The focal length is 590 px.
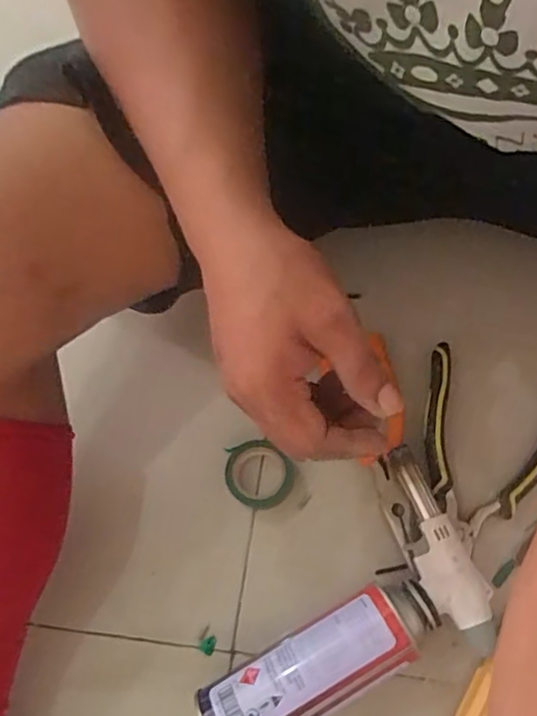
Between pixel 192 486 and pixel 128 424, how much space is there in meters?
0.08

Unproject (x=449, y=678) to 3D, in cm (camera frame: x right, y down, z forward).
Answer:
(14.3, 25.5, 42.1)

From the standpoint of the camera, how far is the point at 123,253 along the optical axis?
1.352 feet

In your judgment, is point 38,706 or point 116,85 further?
point 38,706

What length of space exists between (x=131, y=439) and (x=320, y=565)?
19.5 cm

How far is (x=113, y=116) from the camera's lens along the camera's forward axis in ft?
1.26

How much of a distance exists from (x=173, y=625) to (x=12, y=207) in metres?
0.32

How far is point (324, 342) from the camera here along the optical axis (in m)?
0.31

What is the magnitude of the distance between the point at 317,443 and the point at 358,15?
0.21 metres

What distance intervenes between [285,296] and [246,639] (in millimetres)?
297

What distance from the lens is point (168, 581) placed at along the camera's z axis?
1.563 ft

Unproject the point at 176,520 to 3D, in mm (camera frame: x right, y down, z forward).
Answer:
(-78, 142, 497)

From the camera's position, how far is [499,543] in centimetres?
45.9

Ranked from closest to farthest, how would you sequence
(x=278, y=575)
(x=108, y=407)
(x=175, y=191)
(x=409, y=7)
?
(x=409, y=7) < (x=175, y=191) < (x=278, y=575) < (x=108, y=407)

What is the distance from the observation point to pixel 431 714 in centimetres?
41.5

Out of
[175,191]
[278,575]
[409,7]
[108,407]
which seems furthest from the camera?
[108,407]

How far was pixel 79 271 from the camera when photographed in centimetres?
39.7

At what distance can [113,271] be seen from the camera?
1.345ft

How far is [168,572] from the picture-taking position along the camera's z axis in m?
0.48

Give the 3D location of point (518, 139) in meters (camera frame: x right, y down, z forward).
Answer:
(0.140, -0.118, 0.344)

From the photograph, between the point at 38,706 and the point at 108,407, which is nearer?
the point at 38,706

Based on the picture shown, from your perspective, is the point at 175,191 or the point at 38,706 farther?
the point at 38,706
